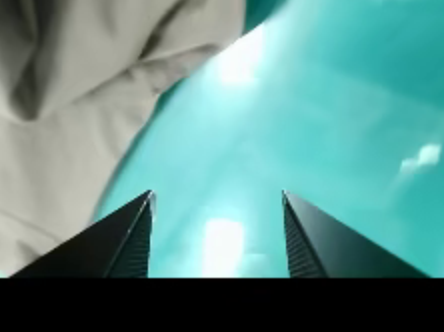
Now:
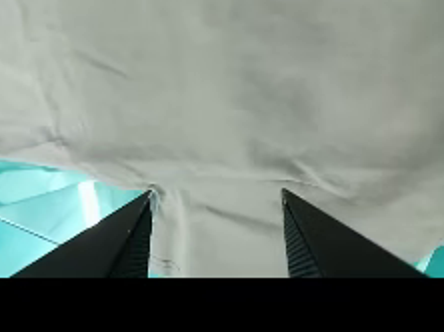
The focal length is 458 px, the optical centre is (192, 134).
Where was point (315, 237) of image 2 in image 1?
on the gripper
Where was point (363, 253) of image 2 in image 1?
on the gripper
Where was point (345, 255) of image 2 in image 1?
on the gripper
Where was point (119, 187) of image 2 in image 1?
hidden
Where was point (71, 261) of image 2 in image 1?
on the gripper
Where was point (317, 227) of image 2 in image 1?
on the gripper
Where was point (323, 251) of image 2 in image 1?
on the gripper
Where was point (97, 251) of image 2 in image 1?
on the gripper
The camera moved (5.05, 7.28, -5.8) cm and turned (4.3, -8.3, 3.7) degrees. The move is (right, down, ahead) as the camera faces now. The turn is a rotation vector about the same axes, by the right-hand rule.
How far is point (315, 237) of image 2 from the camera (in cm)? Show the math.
Same point in image 1: it moves with the camera, so can't triangulate
Depth by eye ≈ 13.6 cm
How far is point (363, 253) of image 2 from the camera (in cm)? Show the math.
Same point in image 1: it moves with the camera, so can't triangulate
Depth by eye ≈ 11.8 cm
